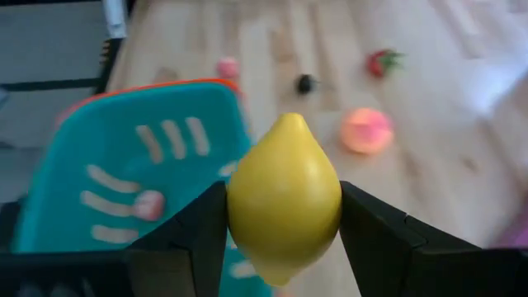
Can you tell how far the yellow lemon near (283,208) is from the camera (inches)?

3

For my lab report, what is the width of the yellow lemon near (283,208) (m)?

0.04

